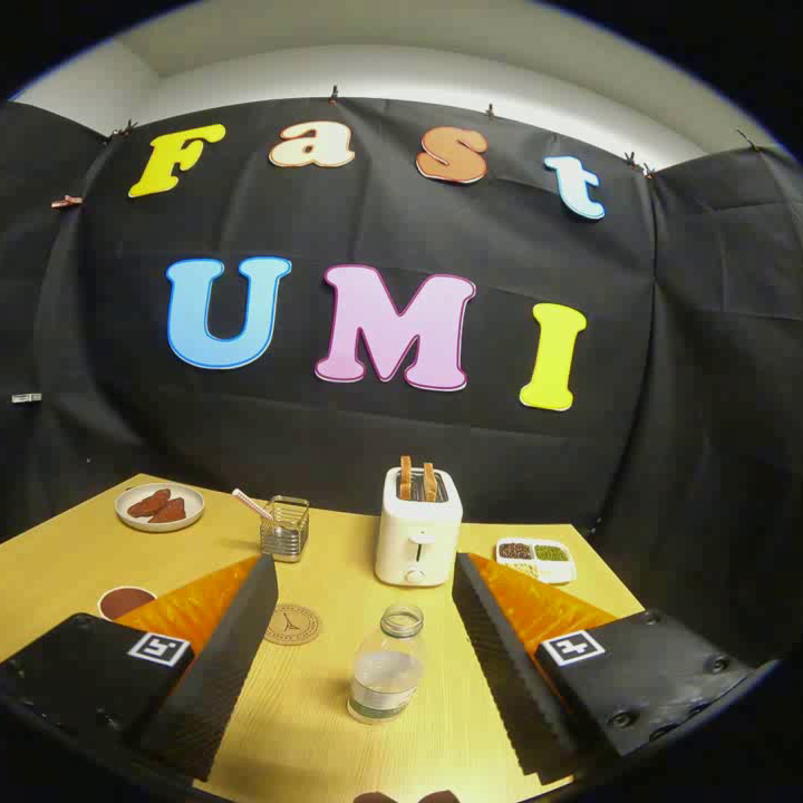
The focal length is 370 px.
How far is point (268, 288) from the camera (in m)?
0.762
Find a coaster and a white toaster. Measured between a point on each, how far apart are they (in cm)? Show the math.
Coaster: at (291, 631), depth ≈ 39.9 cm
White toaster: at (421, 522), depth ≈ 50.2 cm
Difference in the image plane ≈ 23.6 cm
Depth difference = 50.2 − 39.9 = 10.3 cm
Straight-line distance = √(difference in the image plane² + depth difference²) = √(23.6² + 10.3²) = 25.7 cm
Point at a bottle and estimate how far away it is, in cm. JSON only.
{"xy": [390, 650], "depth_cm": 22.9}
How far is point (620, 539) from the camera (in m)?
0.829
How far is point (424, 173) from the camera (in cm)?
74.3
